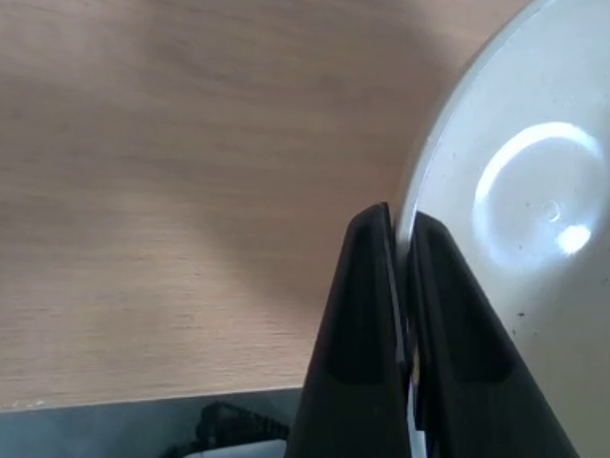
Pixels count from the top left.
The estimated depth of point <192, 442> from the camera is 89.7 centimetres.
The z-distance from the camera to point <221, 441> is 91.9 centimetres.
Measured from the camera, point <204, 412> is 90.4 centimetres away.
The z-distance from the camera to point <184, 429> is 89.5 centimetres.
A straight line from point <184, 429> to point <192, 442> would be 2.7 centimetres long.
